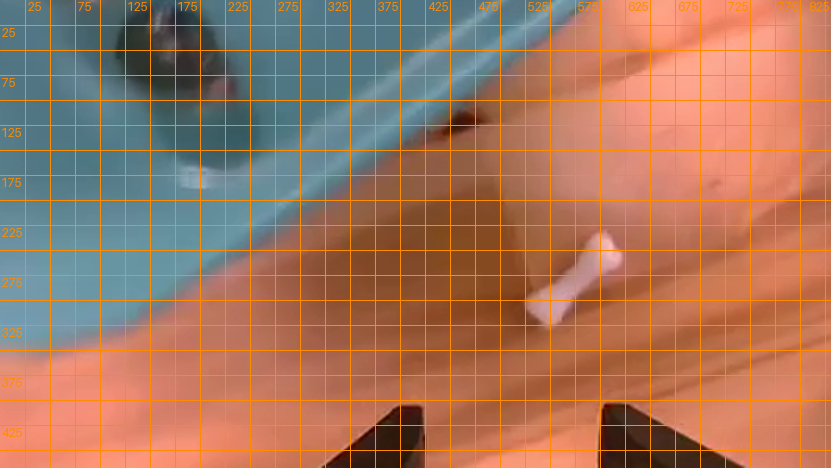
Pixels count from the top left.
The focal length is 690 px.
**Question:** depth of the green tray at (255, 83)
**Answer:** 156 millimeters

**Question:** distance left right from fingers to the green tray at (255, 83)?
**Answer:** 56 millimeters to the left

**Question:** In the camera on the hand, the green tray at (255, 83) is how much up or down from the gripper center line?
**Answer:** 50 millimeters up

